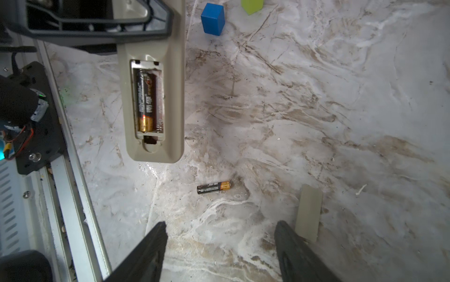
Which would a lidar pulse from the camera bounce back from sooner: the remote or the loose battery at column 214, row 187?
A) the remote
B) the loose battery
A

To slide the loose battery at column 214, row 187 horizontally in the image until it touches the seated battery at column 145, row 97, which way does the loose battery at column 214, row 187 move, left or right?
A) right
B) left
B

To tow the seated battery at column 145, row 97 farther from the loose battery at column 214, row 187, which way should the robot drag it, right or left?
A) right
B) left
B

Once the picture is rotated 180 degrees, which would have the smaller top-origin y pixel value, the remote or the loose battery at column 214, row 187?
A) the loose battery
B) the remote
A

